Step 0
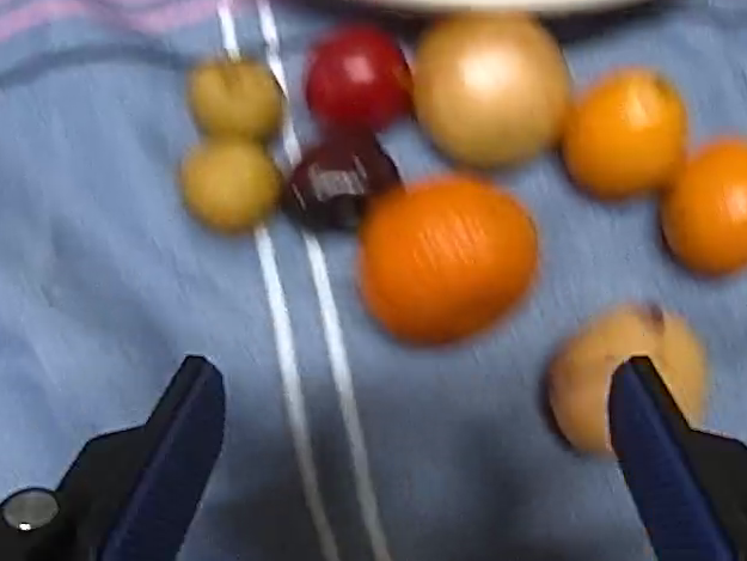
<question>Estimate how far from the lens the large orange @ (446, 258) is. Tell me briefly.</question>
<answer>Approximately 16.7 cm.</answer>
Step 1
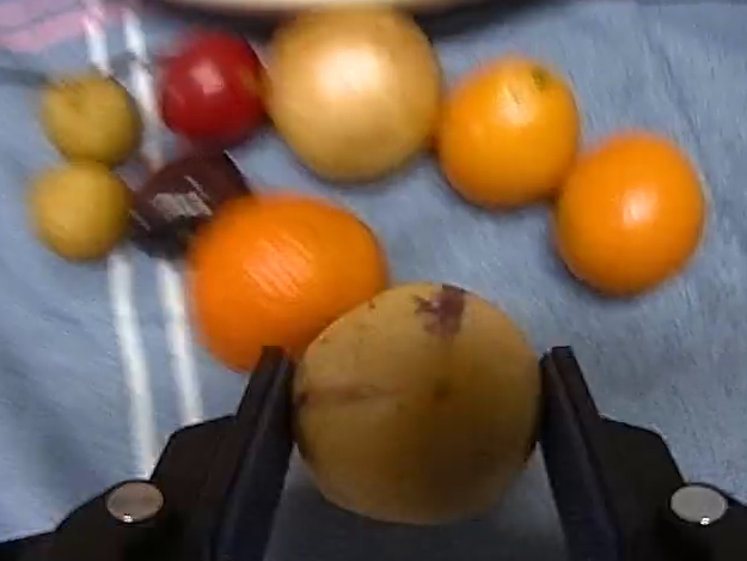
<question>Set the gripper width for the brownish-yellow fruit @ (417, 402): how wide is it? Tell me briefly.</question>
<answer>I'd say 3.8 cm.</answer>
